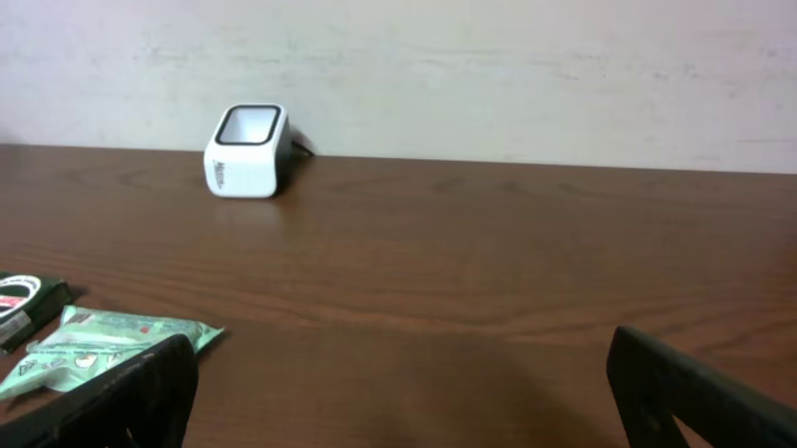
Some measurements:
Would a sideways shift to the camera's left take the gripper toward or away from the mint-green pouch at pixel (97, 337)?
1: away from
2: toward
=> 2
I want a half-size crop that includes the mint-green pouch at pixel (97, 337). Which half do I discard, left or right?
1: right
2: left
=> 1
